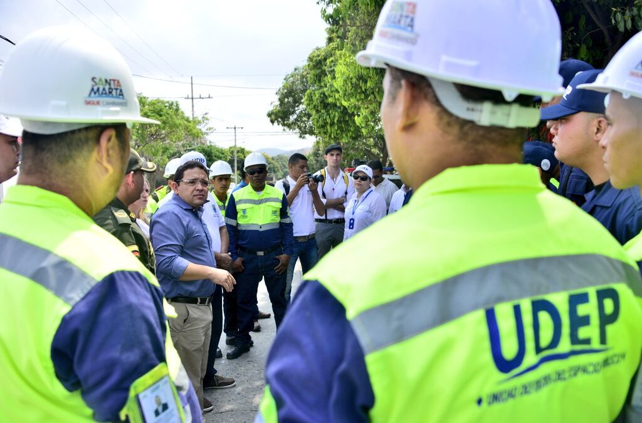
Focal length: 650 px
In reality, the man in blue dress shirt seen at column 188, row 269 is 0.45 m wide.
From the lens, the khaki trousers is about 4.21 m away.
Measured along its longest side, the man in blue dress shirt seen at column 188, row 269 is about 1.59 m.
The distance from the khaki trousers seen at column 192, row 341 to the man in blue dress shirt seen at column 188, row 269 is 0.48 m.
